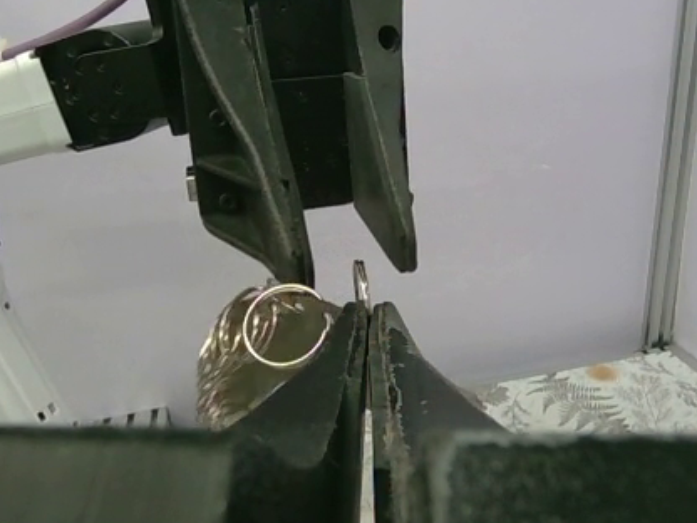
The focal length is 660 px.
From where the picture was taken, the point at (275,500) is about 40 mm away.
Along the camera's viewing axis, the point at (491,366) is 964 mm out.
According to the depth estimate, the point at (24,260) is 779 mm from the camera.
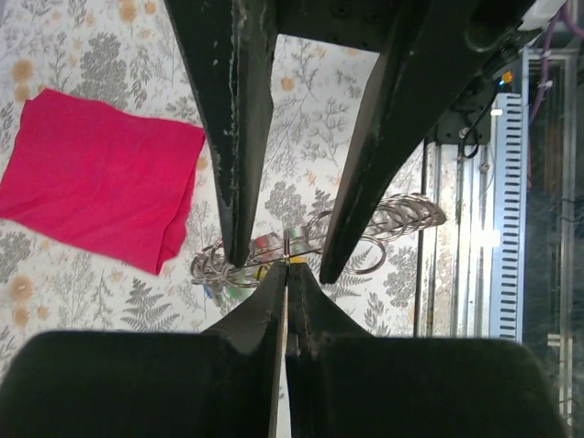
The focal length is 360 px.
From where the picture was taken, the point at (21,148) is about 558 mm away.
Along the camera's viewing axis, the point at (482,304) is 461 mm out.
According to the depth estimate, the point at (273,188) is 515 mm from the camera.
